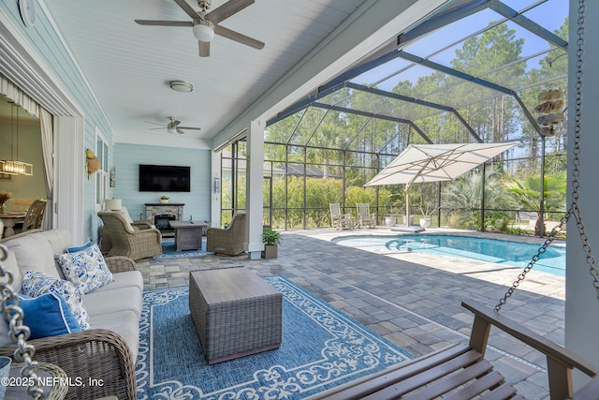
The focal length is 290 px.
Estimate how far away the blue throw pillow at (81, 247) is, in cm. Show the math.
Opposite edges: (65, 252), (94, 243)
Real span ≈ 28.0 cm
Apparent span = √((94 − 65)² + (252 − 243)²) = 30 px
Distance = focal length × real span ÷ apparent span = 290 × 28.0 ÷ 30 = 270.7 cm
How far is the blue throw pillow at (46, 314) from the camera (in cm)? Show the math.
Opposite edges: (22, 321), (77, 321)
Real span ≈ 26.9 cm
Apparent span = 77 − 22 = 55 px
Distance = focal length × real span ÷ apparent span = 290 × 26.9 ÷ 55 = 141.8 cm
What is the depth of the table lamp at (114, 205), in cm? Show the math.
Opposite edges: (104, 204), (122, 204)
Real span ≈ 36.0 cm
Apparent span = 122 − 104 = 18 px
Distance = focal length × real span ÷ apparent span = 290 × 36.0 ÷ 18 = 580.0 cm
